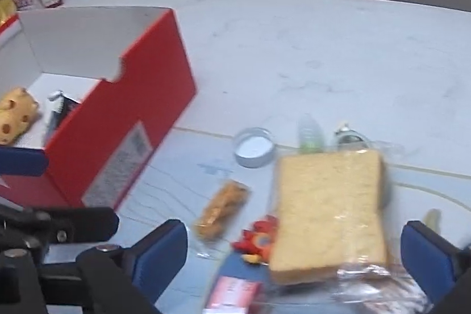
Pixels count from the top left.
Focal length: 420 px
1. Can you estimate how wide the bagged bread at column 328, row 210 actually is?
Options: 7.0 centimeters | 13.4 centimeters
7.0 centimeters
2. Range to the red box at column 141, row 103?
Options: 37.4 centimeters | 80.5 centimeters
37.4 centimeters
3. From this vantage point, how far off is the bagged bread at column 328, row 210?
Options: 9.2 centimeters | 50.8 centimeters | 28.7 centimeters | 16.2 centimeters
28.7 centimeters
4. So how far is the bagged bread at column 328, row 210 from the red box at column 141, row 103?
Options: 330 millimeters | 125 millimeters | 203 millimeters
203 millimeters
